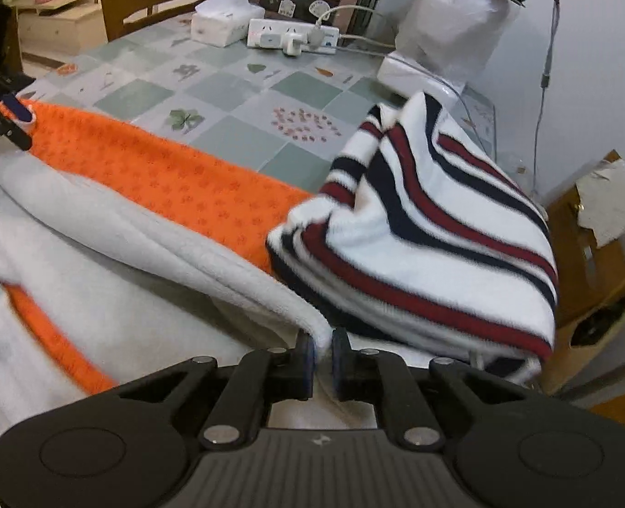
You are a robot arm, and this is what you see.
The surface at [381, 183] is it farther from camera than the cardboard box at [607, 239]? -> No
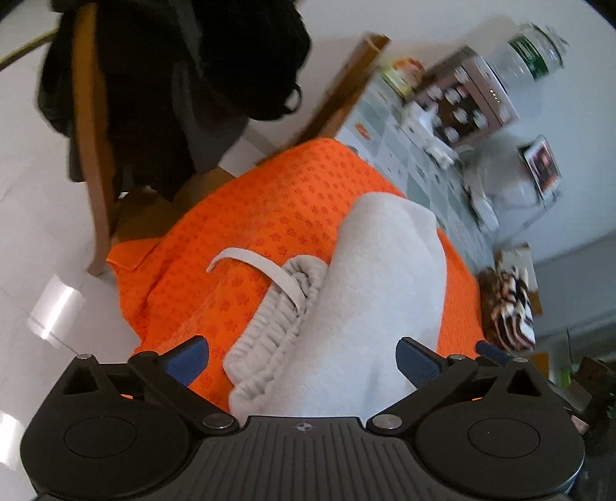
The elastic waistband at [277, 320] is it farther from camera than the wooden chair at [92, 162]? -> No
